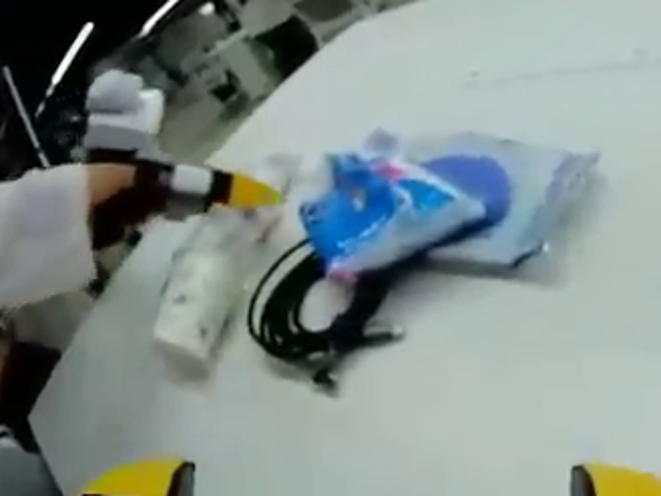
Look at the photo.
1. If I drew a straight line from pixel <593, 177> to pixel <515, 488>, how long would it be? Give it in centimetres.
~20.8 centimeters
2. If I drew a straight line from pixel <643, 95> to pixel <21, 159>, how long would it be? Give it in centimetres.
~83.4 centimeters
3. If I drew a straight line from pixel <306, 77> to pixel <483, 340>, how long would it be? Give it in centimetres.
~78.5 centimeters
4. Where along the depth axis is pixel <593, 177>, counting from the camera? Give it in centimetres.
~24.6 centimeters
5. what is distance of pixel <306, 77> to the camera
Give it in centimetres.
~86.4 centimeters
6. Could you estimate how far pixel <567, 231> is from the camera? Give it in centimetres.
~23.0 centimeters
